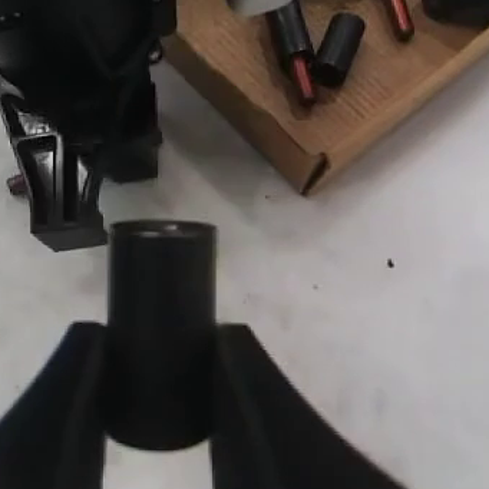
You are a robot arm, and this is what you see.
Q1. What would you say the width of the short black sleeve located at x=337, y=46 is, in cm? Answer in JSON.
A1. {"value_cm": 1.7}

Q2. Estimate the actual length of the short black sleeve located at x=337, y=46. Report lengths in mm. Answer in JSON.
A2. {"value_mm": 37}

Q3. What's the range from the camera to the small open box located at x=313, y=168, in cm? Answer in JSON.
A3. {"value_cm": 29.7}

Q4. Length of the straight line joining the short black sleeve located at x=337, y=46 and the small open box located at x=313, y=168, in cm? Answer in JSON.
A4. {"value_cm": 7.2}

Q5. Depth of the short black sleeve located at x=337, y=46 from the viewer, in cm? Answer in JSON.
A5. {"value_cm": 33.5}

